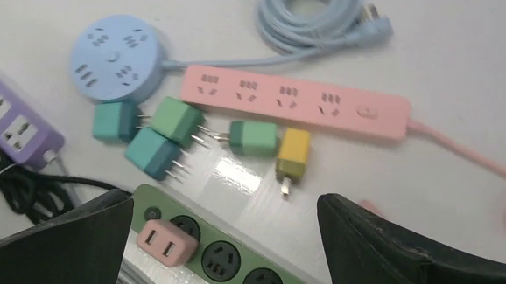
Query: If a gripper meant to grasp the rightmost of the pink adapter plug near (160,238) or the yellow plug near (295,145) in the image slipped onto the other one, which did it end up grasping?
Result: the pink adapter plug
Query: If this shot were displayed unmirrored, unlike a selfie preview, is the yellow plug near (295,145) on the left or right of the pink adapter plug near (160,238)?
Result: right
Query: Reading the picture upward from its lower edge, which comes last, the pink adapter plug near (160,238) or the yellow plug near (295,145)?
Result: the yellow plug
